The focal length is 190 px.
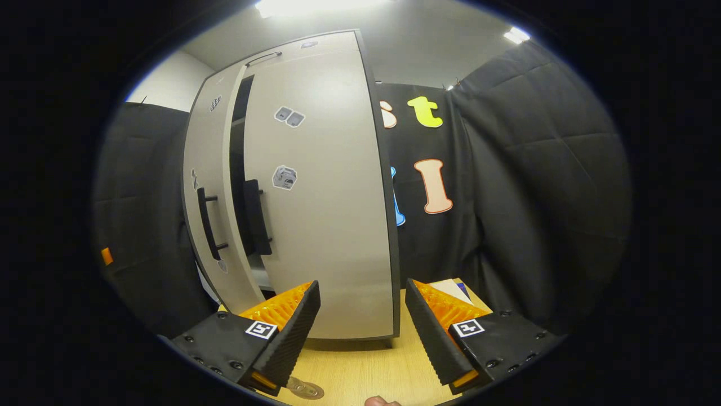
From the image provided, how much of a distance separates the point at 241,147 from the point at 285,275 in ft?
0.91

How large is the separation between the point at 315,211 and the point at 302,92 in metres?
0.25

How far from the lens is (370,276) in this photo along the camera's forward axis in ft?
1.03

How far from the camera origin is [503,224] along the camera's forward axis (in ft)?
2.19

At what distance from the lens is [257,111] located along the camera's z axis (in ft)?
0.80

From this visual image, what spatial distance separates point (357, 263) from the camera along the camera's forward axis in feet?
1.01

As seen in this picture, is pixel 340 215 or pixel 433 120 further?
pixel 433 120

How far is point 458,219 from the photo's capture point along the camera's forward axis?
0.88 metres

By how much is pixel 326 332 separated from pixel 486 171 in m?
1.03

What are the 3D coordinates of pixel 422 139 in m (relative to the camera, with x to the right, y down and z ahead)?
(0.334, -0.426, 0.887)

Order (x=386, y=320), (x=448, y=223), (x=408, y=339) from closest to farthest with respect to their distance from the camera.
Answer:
(x=386, y=320), (x=408, y=339), (x=448, y=223)

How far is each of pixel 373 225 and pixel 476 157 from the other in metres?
0.88

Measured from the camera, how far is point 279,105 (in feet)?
0.81

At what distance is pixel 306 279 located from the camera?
0.994 ft

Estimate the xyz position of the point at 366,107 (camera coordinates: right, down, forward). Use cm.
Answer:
(0.9, -19.9, 27.0)

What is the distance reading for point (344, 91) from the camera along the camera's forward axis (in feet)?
0.85

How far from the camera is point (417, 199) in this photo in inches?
33.63

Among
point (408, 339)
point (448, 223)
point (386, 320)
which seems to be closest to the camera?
point (386, 320)

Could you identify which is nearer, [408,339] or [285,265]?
[285,265]

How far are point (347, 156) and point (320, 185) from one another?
69mm

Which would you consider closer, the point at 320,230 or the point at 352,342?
the point at 320,230

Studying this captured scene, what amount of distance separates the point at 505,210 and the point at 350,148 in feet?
2.64

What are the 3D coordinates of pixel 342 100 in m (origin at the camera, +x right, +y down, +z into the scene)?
(-0.034, -0.215, 0.262)
